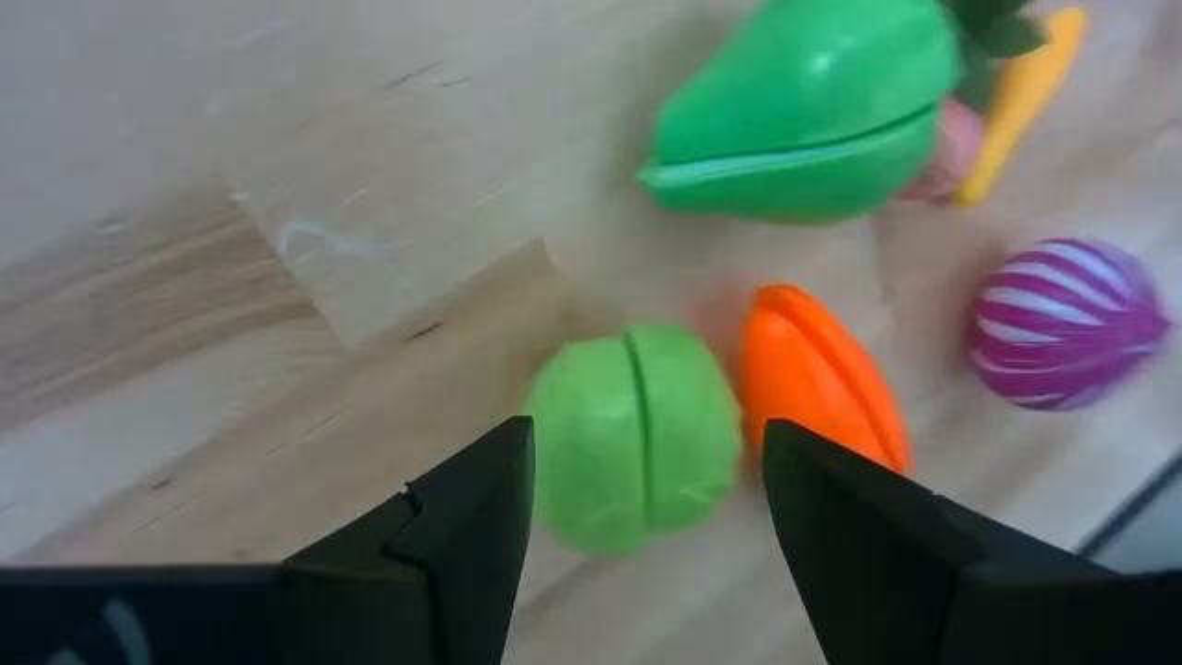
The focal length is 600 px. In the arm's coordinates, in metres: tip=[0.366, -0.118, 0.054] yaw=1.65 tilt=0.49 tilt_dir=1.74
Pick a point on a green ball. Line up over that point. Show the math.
Green ball: pixel (634, 409)
Where the gripper would land: (631, 427)
Offset right in the image ≈ 0.001 m
Offset up in the image ≈ 0.003 m
Image right, in the arm's axes = (cos(yaw), sin(yaw)) = (cos(1.65), sin(1.65)) = (-0.079, 0.997)
Image up, in the arm's axes = (-sin(yaw), cos(yaw)) = (-0.997, -0.079)
Move = offset right * image right + offset up * image up = 0.001 * (-0.079, 0.997) + 0.003 * (-0.997, -0.079) = (-0.003, 0.001) m
Target = tip + move = (0.366, -0.118) + (-0.003, 0.001) = (0.363, -0.117) m
Distance to move = sqrt((-0.003)^2 + 0.001^2) = 0.003 m
Already lined up (within 0.02 m)? 0.003 < 0.02, so yes
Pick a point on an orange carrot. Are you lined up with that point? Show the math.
Orange carrot: pixel (1037, 71)
Where the gripper would land: (631, 427)
Offset right in the image ≈ 0.147 m
Offset up in the image ≈ 0.073 m
Image right, in the arm's axes = (cos(yaw), sin(yaw)) = (cos(1.65), sin(1.65)) = (-0.079, 0.997)
Image up, in the arm's axes = (-sin(yaw), cos(yaw)) = (-0.997, -0.079)
Move = offset right * image right + offset up * image up = 0.147 * (-0.079, 0.997) + 0.073 * (-0.997, -0.079) = (-0.084, 0.141) m
Target = tip + move = (0.366, -0.118) + (-0.084, 0.141) = (0.282, 0.023) m
Distance to move = sqrt((-0.084)^2 + 0.141^2) = 0.164 m
Lined up (within 0.02 m)? 0.164 >= 0.02, so no
